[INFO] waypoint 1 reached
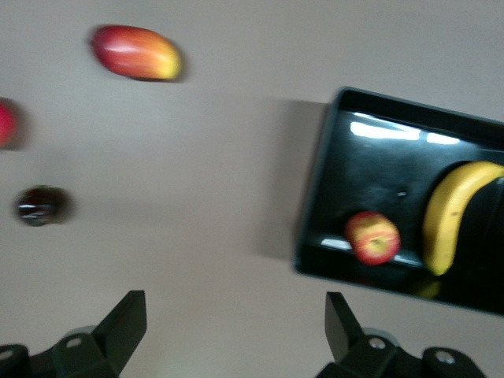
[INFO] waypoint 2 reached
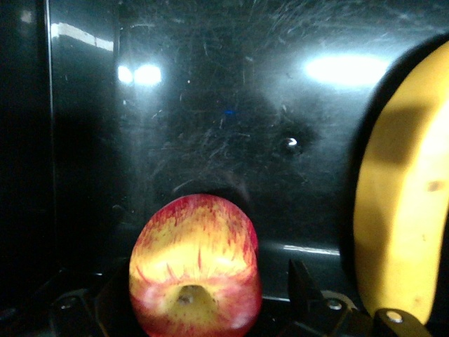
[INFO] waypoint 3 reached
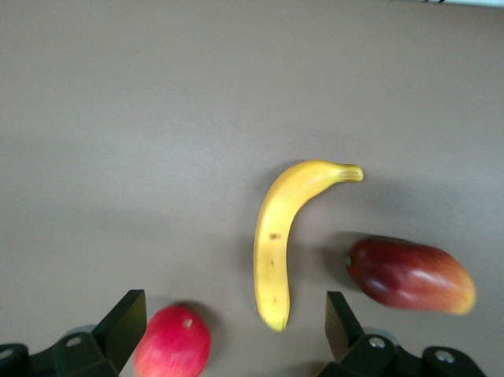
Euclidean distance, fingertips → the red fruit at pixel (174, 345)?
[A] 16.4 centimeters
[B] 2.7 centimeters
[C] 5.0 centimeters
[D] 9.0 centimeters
A
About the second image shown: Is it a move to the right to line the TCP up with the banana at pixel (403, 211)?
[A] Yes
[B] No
A
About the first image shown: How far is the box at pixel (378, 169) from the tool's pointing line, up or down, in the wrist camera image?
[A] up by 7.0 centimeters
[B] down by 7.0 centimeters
A
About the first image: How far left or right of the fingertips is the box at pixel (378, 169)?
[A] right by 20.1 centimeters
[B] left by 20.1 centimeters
A
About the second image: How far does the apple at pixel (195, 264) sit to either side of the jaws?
left by 0.3 centimeters
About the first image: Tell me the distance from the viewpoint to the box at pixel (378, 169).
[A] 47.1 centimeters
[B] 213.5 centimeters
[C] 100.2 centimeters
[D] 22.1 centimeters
A
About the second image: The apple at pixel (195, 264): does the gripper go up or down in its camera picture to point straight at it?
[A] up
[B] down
A
